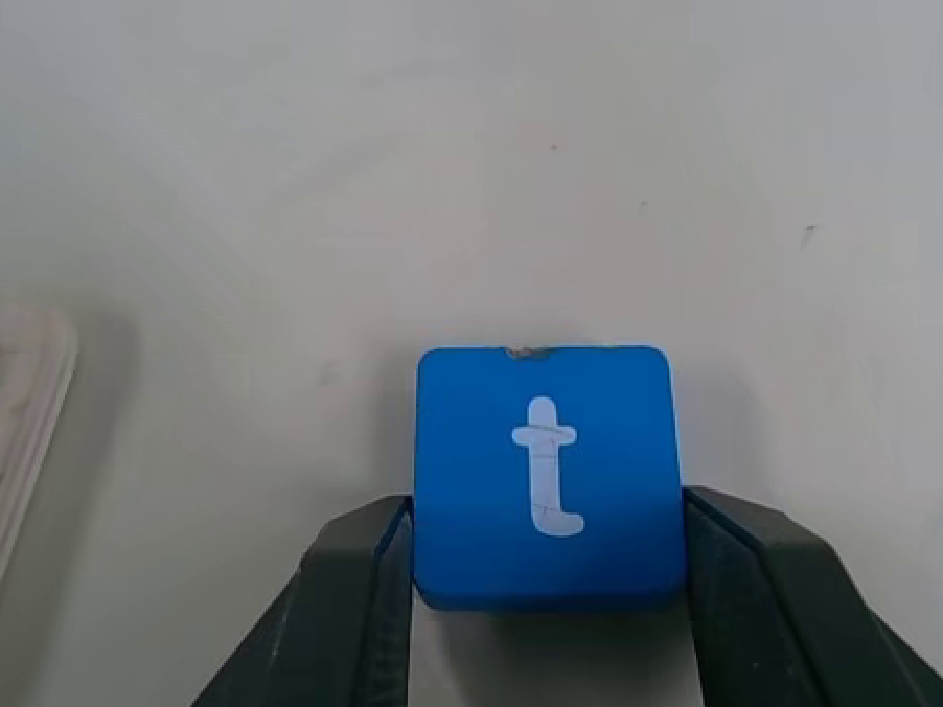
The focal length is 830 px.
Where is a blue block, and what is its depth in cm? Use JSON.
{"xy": [546, 448], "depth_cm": 10.0}
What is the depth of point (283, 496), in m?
0.120
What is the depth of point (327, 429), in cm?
12.4
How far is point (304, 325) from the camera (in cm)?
13.1
